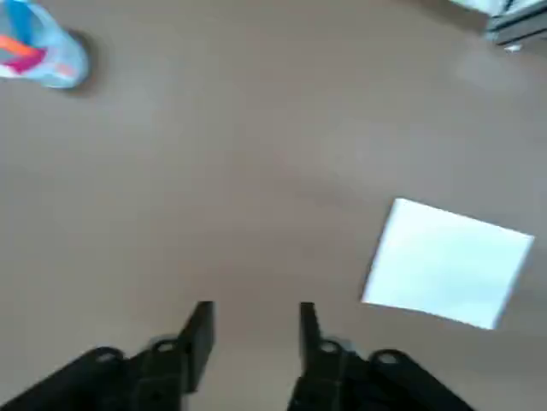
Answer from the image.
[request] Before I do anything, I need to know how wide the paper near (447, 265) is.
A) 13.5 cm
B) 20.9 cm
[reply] B
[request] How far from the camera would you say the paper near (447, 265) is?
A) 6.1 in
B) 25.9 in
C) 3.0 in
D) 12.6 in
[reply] B
